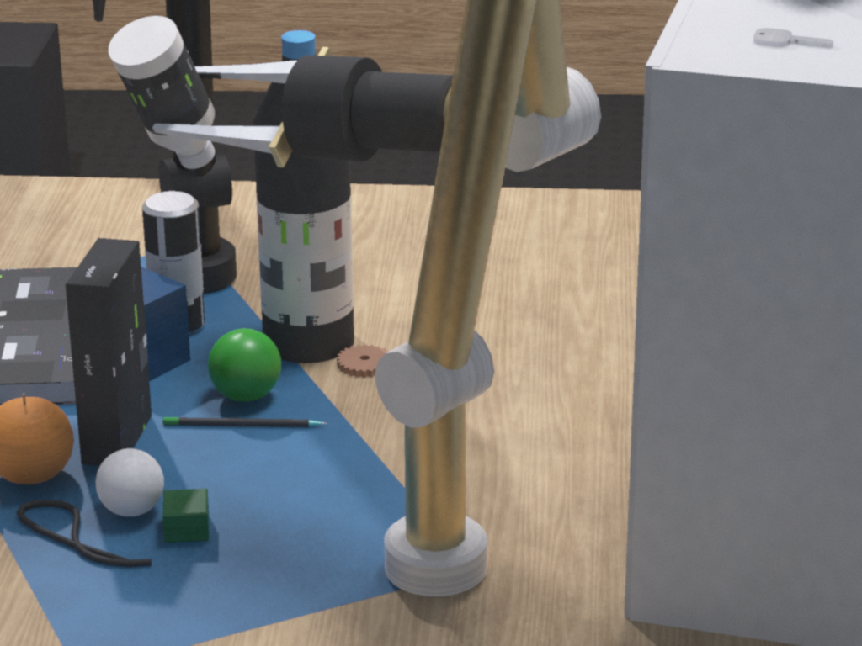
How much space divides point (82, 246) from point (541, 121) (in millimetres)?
835

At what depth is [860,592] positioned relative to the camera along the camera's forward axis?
176.5cm

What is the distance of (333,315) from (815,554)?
1.978ft

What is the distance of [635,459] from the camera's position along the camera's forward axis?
176.8cm

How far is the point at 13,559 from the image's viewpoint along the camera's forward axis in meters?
1.913

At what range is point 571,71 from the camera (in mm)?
1777

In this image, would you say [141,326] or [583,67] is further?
[583,67]

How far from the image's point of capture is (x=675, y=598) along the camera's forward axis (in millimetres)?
1811

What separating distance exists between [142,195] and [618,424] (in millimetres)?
694

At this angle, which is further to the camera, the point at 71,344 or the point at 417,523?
the point at 71,344

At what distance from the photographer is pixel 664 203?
1661 mm

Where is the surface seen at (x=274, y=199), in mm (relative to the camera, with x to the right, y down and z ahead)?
(-143, -113, 2135)

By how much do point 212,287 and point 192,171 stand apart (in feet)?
0.404

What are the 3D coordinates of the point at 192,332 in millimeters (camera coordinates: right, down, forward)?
(-230, 9, 2252)

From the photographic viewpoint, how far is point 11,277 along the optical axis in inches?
91.26

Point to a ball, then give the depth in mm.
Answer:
(244, 365), 2100 mm

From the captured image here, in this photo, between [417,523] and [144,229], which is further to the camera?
[144,229]

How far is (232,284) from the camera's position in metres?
2.352

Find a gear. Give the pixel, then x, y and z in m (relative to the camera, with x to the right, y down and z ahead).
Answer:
[360, 360], at (-0.066, 0.035, 2.195)
